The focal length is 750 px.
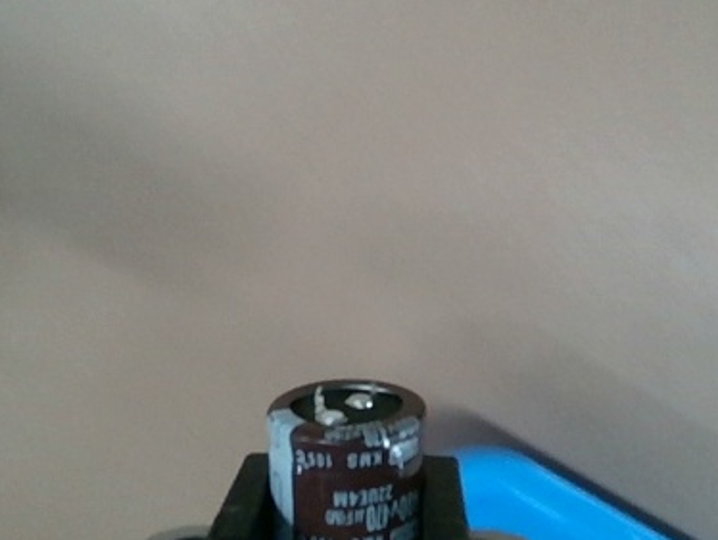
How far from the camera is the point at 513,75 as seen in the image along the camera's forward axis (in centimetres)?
28.6

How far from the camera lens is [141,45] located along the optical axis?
0.938ft

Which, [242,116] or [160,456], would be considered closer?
[242,116]

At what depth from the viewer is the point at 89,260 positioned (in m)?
0.30

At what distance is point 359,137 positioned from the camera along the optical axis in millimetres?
292

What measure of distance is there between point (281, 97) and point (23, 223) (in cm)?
11.5

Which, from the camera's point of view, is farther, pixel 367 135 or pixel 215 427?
pixel 215 427

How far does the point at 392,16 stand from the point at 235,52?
6.2 centimetres

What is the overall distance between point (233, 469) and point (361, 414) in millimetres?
200

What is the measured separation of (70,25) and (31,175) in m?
0.06

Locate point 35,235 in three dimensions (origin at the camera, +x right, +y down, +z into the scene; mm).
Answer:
(-129, -14, 303)

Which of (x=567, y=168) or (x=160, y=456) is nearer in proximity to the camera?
(x=567, y=168)

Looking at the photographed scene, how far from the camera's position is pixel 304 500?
134mm

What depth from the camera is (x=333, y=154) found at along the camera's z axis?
294 mm

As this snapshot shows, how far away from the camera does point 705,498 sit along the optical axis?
32.5cm

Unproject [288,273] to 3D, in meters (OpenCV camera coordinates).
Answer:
(-0.028, 0.001, 0.305)

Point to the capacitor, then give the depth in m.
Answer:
(346, 523), 0.133 m

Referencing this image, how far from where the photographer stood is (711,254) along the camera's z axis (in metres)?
0.30
